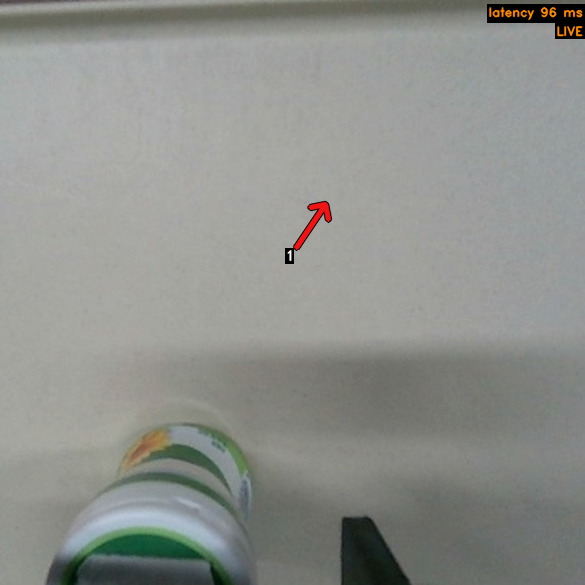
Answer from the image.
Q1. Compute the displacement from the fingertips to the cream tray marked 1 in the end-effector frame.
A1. The fingertips need to go 52 millimetres right, 85 millimetres up and 75 millimetres forward.

